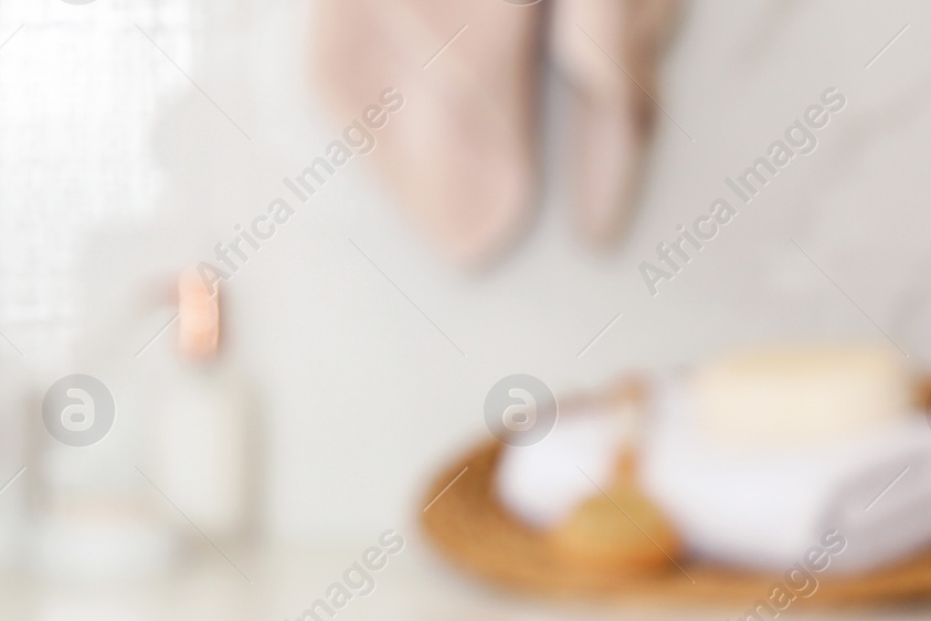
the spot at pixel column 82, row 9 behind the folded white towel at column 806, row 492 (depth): 27.8 cm
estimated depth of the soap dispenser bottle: 100.4 cm
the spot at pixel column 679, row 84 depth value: 106.9 cm
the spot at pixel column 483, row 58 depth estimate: 100.4 cm
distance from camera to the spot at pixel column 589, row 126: 103.9 cm
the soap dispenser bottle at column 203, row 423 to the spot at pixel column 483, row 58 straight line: 29.6 cm
